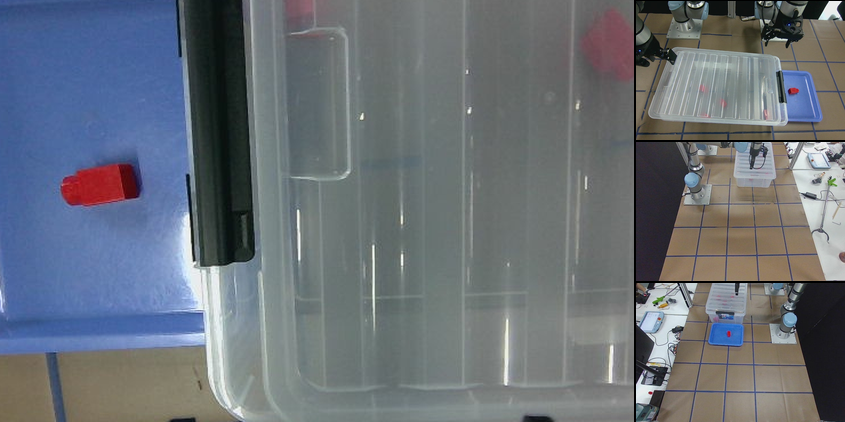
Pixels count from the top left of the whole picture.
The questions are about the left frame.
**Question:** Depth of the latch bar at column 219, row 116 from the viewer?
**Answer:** roughly 30.6 centimeters

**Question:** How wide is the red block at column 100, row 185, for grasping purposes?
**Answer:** roughly 3.1 centimeters

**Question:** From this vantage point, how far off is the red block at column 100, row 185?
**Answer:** roughly 45.2 centimeters

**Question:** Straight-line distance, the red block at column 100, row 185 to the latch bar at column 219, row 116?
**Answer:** roughly 19.8 centimeters

